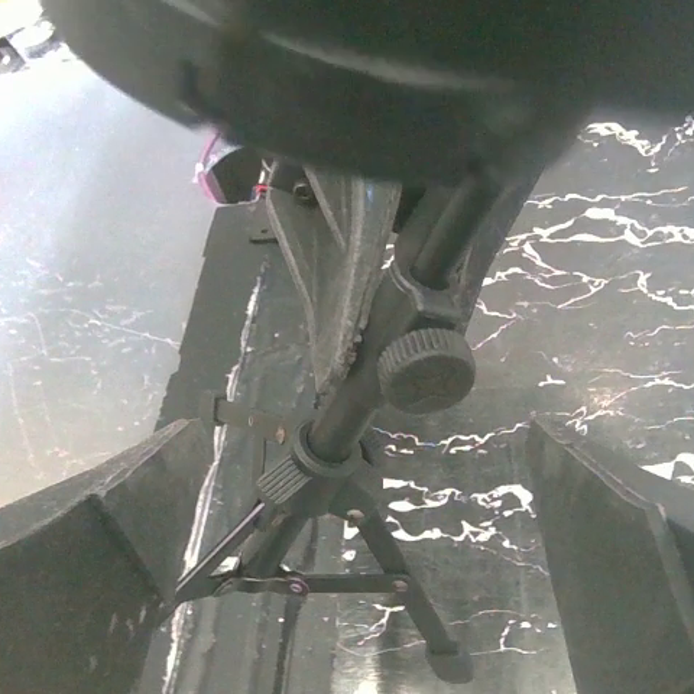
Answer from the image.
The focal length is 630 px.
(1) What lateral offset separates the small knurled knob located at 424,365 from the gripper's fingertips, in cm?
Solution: Should be 1.4 centimetres right.
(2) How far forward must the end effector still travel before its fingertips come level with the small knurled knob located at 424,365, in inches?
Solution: Approximately 0.3 inches.
